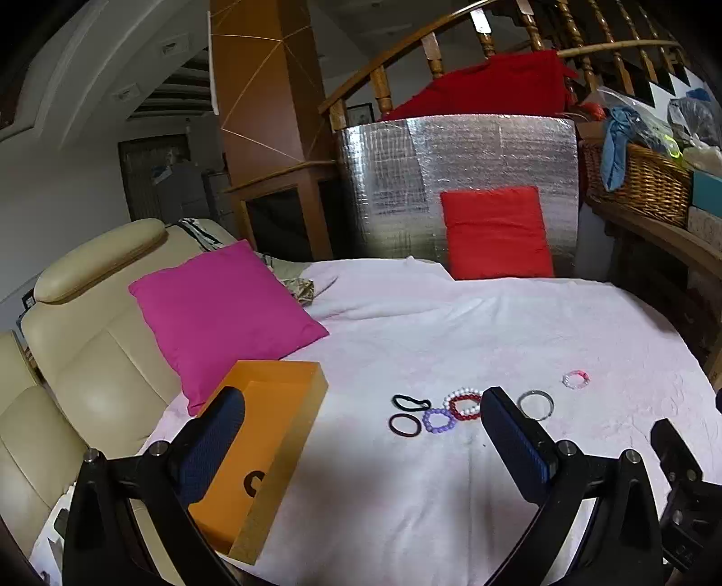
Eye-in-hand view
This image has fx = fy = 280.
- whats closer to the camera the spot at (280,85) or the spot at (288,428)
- The spot at (288,428) is the nearer one.
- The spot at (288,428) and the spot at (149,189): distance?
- That's roughly 471.2 cm.
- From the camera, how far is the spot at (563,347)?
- Estimated at 45.3 cm.
